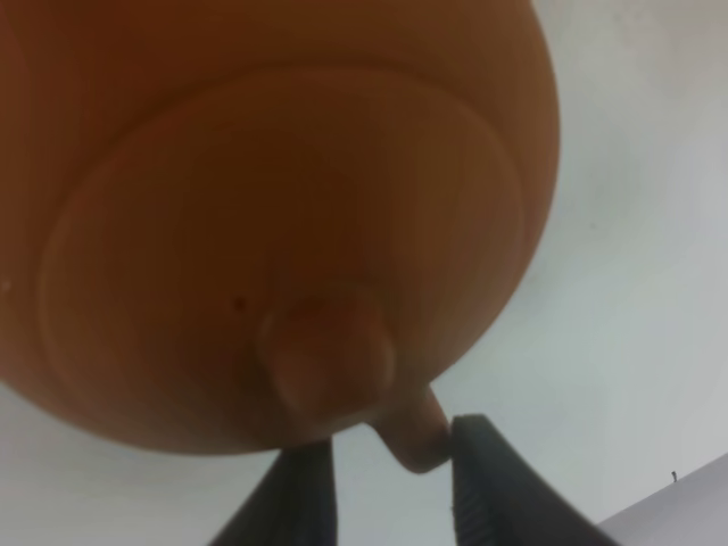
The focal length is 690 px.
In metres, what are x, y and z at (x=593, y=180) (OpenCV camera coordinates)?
(0.065, -0.027, 0.201)

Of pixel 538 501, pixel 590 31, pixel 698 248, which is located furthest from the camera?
pixel 698 248

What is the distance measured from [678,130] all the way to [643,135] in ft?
0.04

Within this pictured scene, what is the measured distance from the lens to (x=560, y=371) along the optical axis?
10.13 inches

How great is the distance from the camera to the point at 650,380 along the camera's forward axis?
0.28 meters

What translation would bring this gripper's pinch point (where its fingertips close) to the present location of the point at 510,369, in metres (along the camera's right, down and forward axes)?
(0.048, 0.004, 0.127)

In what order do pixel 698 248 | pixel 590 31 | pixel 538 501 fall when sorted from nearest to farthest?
pixel 538 501 < pixel 590 31 < pixel 698 248

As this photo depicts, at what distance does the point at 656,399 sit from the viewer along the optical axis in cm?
29.2

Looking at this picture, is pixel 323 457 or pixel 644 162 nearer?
pixel 323 457

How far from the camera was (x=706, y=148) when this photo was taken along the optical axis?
208mm

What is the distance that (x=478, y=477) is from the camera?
0.10 meters

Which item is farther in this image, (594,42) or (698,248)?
(698,248)

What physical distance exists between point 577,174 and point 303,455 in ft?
0.42

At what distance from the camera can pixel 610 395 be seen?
0.912 feet

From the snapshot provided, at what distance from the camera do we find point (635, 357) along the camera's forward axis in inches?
10.57

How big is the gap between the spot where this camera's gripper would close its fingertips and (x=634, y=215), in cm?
13.5

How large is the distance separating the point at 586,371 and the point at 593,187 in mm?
88

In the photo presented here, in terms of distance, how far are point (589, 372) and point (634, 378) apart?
0.081 ft

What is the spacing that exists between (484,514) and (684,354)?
0.21 metres

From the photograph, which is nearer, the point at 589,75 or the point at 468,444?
the point at 468,444

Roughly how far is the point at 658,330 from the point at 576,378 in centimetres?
3.5

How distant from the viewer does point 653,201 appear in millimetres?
216

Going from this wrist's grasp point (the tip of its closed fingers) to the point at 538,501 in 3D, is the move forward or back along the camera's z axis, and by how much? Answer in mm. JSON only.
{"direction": "back", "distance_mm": 32}

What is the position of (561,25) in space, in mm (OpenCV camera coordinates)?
(45, -58, 163)

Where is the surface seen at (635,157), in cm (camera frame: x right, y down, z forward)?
(7.7, -3.4, 20.1)

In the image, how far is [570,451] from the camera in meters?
0.29
